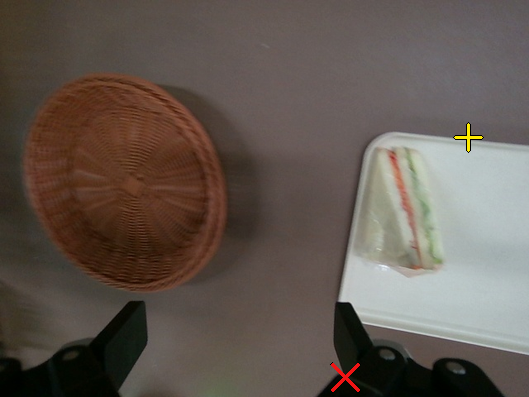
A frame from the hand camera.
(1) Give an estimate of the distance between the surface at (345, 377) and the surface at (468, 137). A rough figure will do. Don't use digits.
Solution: Three hundred seventy-five millimetres
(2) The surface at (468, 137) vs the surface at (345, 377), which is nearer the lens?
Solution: The surface at (345, 377)
